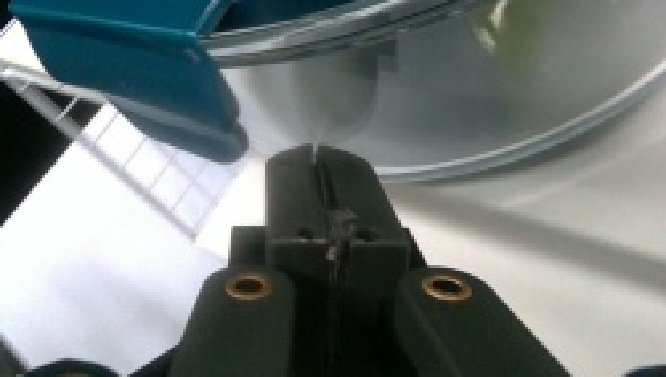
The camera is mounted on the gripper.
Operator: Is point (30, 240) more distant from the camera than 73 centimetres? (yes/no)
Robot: No.
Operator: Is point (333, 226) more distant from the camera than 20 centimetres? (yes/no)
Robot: No.
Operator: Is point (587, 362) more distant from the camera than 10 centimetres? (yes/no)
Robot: Yes.
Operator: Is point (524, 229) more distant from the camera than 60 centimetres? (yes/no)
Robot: No.
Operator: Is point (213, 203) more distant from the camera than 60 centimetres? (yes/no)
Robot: No.
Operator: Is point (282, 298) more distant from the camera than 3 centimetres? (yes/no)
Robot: Yes.
